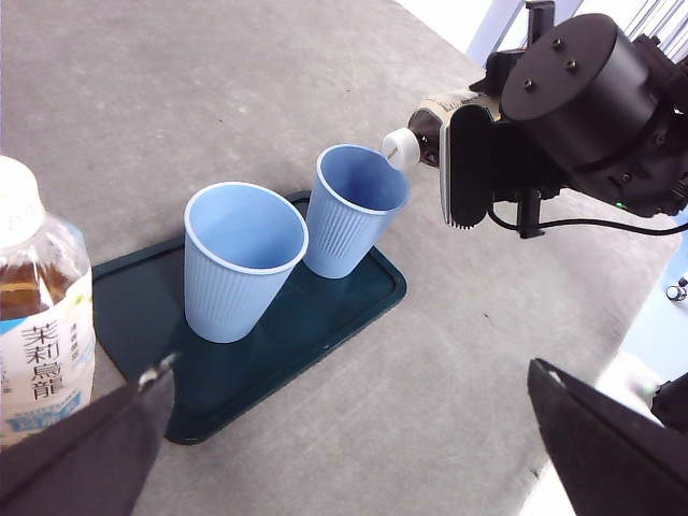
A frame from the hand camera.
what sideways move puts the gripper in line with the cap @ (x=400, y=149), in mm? Right by 37 mm
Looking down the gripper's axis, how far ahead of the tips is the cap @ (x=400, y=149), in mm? 282 mm
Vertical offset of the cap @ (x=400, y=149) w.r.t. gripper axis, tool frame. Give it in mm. Up by 18 mm
